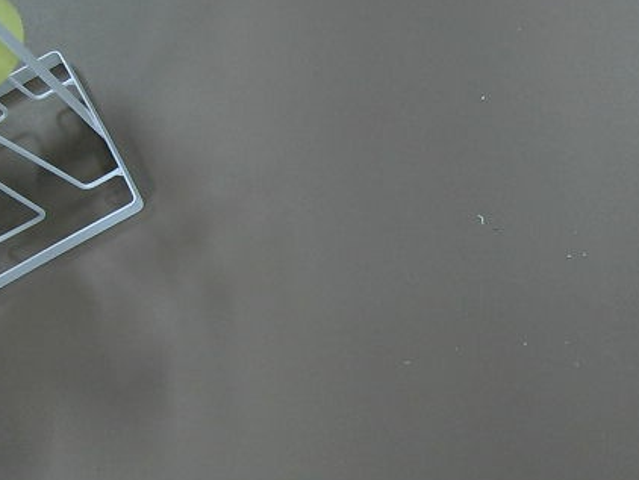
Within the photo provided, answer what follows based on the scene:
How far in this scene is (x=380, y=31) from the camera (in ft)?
1.646

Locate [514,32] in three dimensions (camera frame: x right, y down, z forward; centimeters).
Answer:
(13.7, -14.6, 48.9)

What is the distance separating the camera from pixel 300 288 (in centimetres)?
46.0

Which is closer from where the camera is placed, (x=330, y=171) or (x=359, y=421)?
(x=359, y=421)

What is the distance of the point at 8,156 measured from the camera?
19.97 inches

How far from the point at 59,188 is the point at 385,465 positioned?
0.937ft

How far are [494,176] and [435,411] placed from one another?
159mm

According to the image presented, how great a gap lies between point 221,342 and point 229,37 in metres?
0.219

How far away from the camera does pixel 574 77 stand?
0.475m

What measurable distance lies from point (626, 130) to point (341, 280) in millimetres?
216

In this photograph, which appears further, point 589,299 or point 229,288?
point 229,288

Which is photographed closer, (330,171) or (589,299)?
(589,299)

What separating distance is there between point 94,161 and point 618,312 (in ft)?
1.189

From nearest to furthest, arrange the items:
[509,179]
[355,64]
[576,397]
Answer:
1. [576,397]
2. [509,179]
3. [355,64]

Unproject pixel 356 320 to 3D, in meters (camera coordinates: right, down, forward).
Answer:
(0.024, 0.051, 0.450)

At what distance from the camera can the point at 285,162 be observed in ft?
1.589

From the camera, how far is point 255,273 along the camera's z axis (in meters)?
0.466

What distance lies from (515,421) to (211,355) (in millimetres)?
195

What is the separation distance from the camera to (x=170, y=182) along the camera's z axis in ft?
1.609

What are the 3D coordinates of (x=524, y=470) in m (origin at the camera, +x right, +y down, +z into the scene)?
(0.123, 0.139, 0.414)

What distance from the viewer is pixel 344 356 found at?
44.5 centimetres

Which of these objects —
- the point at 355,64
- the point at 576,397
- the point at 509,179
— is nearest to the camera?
the point at 576,397

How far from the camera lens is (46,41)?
0.531 m
